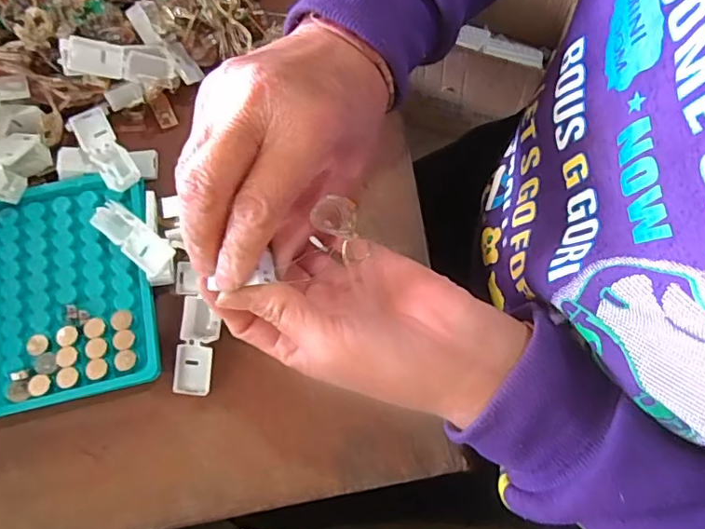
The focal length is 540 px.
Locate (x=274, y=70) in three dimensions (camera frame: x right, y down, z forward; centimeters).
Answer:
(-2.8, -7.4, 21.2)

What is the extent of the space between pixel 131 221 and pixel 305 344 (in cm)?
16.5

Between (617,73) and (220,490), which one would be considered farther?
(220,490)

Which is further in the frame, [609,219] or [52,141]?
[52,141]

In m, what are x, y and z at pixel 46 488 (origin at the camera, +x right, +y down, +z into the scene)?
(-0.165, 0.123, 0.336)

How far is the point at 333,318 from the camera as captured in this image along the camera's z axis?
9.55 inches

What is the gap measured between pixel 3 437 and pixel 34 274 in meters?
0.093

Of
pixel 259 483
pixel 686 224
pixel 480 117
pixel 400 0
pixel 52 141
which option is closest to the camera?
pixel 686 224

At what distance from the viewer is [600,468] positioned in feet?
0.727

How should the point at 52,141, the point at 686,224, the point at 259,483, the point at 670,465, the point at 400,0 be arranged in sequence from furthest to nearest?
1. the point at 52,141
2. the point at 259,483
3. the point at 400,0
4. the point at 670,465
5. the point at 686,224

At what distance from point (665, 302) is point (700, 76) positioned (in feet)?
0.278

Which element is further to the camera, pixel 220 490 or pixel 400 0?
pixel 220 490

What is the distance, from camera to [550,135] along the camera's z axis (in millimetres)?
271

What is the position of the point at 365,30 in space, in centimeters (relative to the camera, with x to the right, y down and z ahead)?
(0.7, -10.8, 24.9)

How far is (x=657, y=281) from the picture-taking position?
0.191m

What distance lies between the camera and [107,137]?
359 millimetres

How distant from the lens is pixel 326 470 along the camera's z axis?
0.311 metres

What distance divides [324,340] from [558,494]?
0.125m

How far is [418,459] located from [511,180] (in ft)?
0.560

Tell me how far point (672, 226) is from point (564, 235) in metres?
0.061

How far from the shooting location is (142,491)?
0.324 meters

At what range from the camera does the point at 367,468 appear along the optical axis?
1.013 feet

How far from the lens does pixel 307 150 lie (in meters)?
0.214
